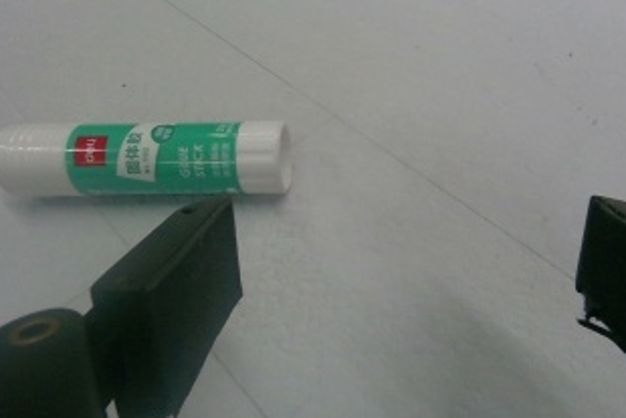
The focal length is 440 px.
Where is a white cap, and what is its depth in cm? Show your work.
Location: (29, 146)
Opposite edges: (34, 124), (34, 194)
Size in the image = 194 - 124 = 70 px
Physical size ≈ 2.4 cm
Depth = focal length × physical size / size in the image = 440 × 2.4 / 70 = 15.1 cm
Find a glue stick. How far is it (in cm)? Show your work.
Location: (55, 160)
Opposite edges: (140, 125), (140, 193)
Size in the image = 193 - 125 = 68 px
Physical size ≈ 2.3 cm
Depth = focal length × physical size / size in the image = 440 × 2.3 / 68 = 14.9 cm
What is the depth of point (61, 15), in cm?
23.5
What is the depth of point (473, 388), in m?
0.122
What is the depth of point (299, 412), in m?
0.119
